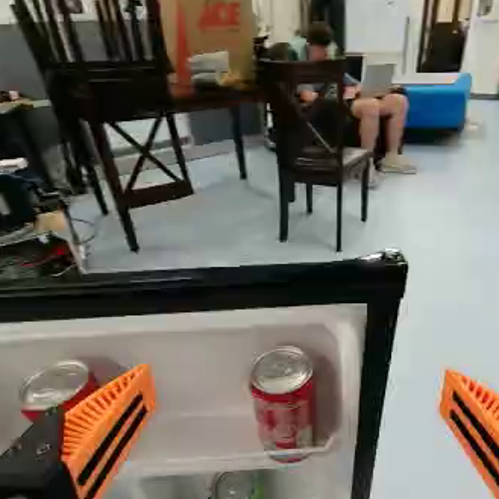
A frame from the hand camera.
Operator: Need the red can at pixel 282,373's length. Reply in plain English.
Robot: Roughly 10.7 centimetres at its longest.
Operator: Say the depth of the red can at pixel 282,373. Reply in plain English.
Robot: About 30.2 centimetres.
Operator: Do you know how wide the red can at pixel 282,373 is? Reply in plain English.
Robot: Around 5.0 centimetres, I'd say.
